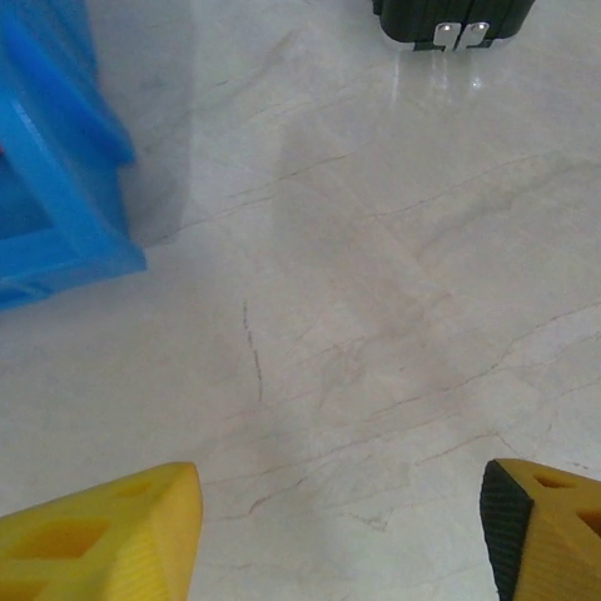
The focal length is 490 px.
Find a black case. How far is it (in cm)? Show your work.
Location: (447, 19)
Edge pixels: (381, 25), (521, 25)
Span in pixels = 521 − 381 = 140 px
True span ≈ 6.2 cm
Depth = focal length × true span ÷ span in pixels = 490 × 6.2 ÷ 140 = 21.7 cm
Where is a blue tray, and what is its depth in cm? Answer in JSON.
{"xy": [53, 163], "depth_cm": 14.2}
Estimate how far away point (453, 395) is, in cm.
21.9
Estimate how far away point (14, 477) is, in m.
0.212
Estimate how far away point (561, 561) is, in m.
0.064
